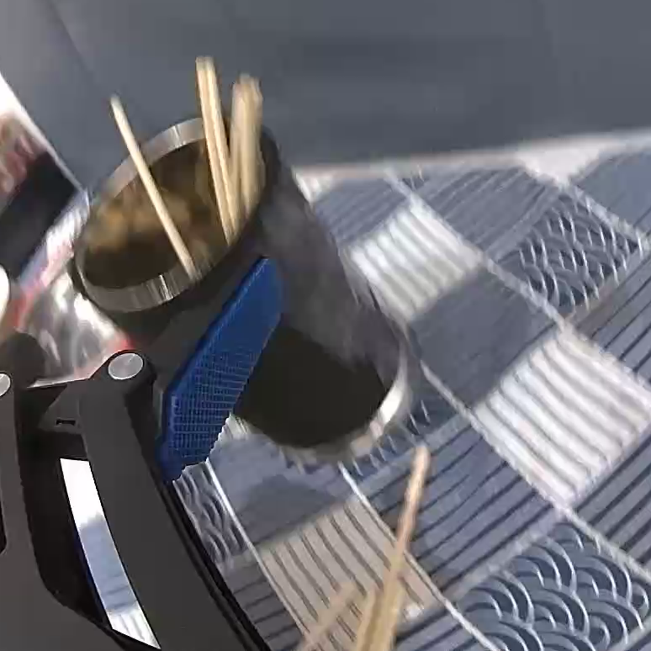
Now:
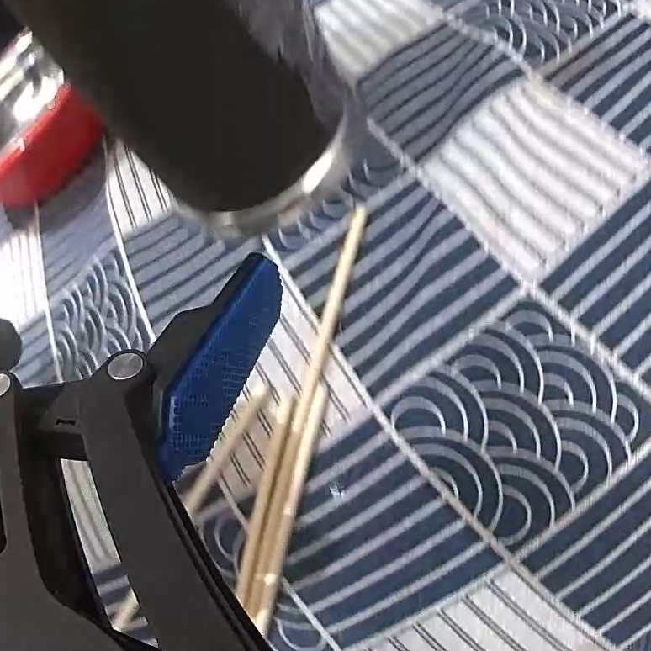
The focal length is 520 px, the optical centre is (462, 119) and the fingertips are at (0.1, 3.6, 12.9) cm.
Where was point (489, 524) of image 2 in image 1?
out of view
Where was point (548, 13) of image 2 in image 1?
[577, 259]
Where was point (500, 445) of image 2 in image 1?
[542, 622]
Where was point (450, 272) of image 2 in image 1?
[500, 501]
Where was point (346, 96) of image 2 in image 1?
[401, 344]
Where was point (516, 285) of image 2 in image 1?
[554, 510]
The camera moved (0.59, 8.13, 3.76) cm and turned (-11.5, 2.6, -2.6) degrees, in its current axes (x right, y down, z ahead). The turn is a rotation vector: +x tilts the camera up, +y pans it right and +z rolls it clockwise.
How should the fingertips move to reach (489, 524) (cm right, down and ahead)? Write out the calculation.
Same point in image 1: out of view, so can't triangulate
Estimated depth ≈ 13.3 cm
Right of the camera ≈ 0.9 cm
Down from the camera ≈ 13.4 cm
From the fingertips = (right, down, depth) − fingertips = (0.9, 13.4, 13.3) − (0.1, 3.6, 12.9) = (0.8, 9.8, 0.4) cm
Between the fingers? no
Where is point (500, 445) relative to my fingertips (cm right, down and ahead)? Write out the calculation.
Same point in image 1: (542, 622)
Lens distortion: too large to triangulate
Estimated depth ≈ 15.0 cm
Right of the camera ≈ 1.3 cm
Down from the camera ≈ 11.0 cm
From the fingertips = (right, down, depth) − fingertips = (1.3, 11.0, 15.0) − (0.1, 3.6, 12.9) = (1.2, 7.4, 2.1) cm
Between the fingers? no
